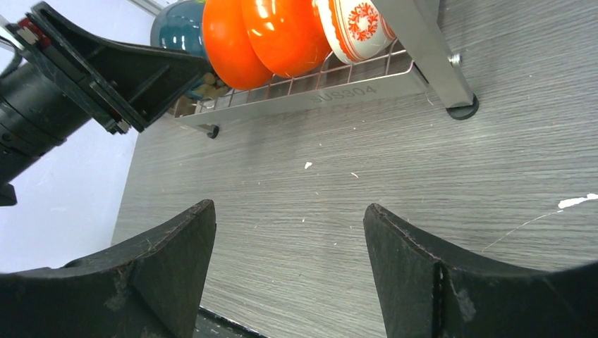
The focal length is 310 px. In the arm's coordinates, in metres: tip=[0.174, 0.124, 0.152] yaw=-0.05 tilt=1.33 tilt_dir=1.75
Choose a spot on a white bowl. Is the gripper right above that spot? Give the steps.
White bowl: at (357, 31)
Spot straight below the gripper: (412, 241)
Gap right in the picture ~ 0.025 m (measured in the arm's xy plane; from this camera angle, the point appears left of the landing spot)
Gap up in the picture ~ 0.130 m
Picture right, in the arm's axes = (cos(yaw), sin(yaw)) = (cos(-0.05), sin(-0.05)) = (0.999, -0.050)
Picture up, in the arm's axes = (-sin(yaw), cos(yaw)) = (0.050, 0.999)
Move = gap right * picture right + gap up * picture up = 0.025 * (0.999, -0.050) + 0.130 * (0.050, 0.999) = (0.031, 0.129) m
Goal = tip + move = (0.174, 0.124) + (0.031, 0.129) = (0.205, 0.253) m
Distance to move = sqrt(0.031**2 + 0.129**2) = 0.133 m
Lined up (within 0.02 m)? 0.133 >= 0.02, so no
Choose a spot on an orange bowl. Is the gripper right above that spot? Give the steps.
Orange bowl: at (283, 24)
Spot straight below the gripper: (412, 241)
Gap right in the picture ~ -0.037 m
Gap up in the picture ~ 0.170 m
Picture right, in the arm's axes = (cos(yaw), sin(yaw)) = (cos(-0.05), sin(-0.05)) = (0.999, -0.050)
Picture up, in the arm's axes = (-sin(yaw), cos(yaw)) = (0.050, 0.999)
Move = gap right * picture right + gap up * picture up = -0.037 * (0.999, -0.050) + 0.170 * (0.050, 0.999) = (-0.028, 0.172) m
Goal = tip + move = (0.174, 0.124) + (-0.028, 0.172) = (0.146, 0.296) m
Distance to move = sqrt((-0.028)**2 + 0.172**2) = 0.174 m
Lined up (within 0.02 m)? 0.174 >= 0.02, so no
